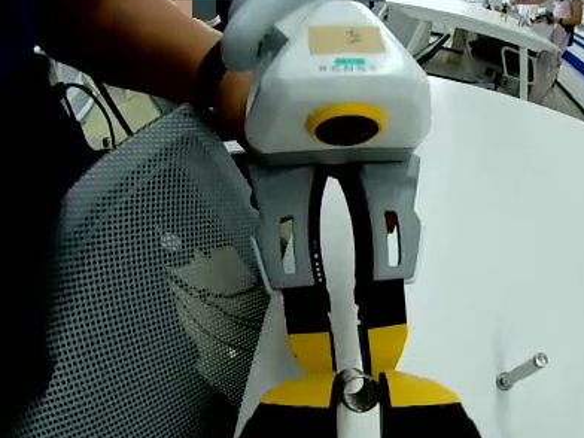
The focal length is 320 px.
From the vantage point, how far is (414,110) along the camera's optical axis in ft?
0.318

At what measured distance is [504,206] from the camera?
32.5 centimetres

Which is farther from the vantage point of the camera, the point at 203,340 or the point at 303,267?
the point at 203,340

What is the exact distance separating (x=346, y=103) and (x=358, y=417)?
0.210 m

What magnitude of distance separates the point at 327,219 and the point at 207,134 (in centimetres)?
15.4

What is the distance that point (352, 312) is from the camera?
256 millimetres

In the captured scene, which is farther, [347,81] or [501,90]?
[501,90]

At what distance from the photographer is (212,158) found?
241mm

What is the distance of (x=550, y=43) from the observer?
4.162 ft

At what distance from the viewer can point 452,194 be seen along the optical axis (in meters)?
0.343

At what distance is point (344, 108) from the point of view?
0.094 metres

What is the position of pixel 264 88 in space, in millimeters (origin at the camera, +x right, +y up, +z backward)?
(-10, 41, -95)

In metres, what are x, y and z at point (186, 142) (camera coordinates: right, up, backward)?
(-0.081, 0.057, -0.225)

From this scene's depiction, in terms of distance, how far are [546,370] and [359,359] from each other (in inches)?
6.86

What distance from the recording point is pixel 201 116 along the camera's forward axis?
228mm

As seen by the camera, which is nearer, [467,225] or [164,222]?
[164,222]

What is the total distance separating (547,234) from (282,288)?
1.119ft
